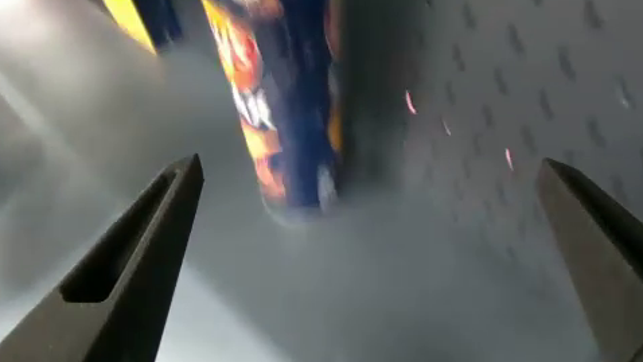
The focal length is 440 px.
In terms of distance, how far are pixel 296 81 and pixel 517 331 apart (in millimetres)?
221

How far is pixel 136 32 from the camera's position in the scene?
1.462 feet

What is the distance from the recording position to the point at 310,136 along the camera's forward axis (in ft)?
0.852

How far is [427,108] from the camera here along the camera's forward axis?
0.272 meters

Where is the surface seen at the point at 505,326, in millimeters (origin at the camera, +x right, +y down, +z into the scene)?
(126, 99, 293)

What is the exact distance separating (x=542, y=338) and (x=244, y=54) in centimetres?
26.1

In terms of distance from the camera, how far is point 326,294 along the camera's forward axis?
0.314 m

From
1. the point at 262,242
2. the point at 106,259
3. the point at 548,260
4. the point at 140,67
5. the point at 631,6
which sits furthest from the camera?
the point at 140,67

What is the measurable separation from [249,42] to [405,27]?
0.300 feet

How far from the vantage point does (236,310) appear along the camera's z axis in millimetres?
311

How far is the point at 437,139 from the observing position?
28.4 centimetres

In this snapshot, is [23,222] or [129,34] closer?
[23,222]

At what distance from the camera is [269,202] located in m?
0.334

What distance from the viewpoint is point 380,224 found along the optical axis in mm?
339

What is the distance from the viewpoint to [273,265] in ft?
1.071

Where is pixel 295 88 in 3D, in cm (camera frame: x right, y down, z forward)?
(-1.3, -4.7, 22.5)

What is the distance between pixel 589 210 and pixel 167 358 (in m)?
0.281

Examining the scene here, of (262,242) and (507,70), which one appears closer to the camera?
(507,70)

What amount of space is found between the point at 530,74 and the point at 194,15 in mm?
316

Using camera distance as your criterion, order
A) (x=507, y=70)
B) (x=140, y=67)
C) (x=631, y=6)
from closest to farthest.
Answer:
(x=631, y=6), (x=507, y=70), (x=140, y=67)

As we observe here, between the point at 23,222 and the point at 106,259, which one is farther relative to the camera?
the point at 23,222

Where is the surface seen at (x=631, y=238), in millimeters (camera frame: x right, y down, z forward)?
(64, 12, 87)

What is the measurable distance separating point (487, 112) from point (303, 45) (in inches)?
4.33
